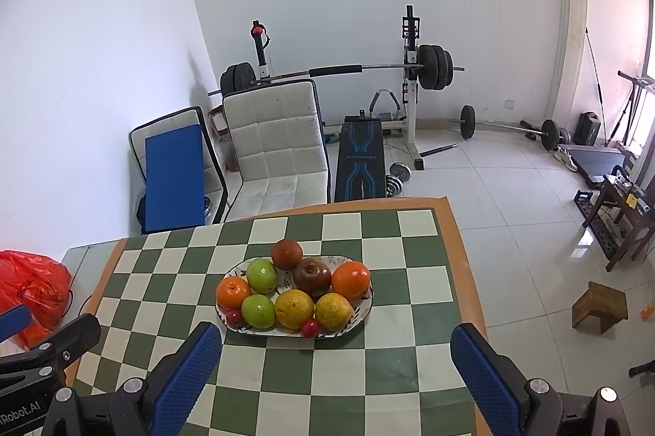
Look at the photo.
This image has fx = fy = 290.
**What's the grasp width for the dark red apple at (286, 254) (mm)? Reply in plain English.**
The breadth of the dark red apple at (286, 254) is about 48 millimetres.

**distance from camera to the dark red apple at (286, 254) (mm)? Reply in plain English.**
The range from the camera to the dark red apple at (286, 254) is 455 millimetres.

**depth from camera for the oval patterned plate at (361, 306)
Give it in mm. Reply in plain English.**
The camera is separated from the oval patterned plate at (361, 306) by 440 millimetres.

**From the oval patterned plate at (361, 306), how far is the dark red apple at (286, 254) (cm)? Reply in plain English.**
Between the oval patterned plate at (361, 306) and the dark red apple at (286, 254), the distance is 14.5 centimetres.

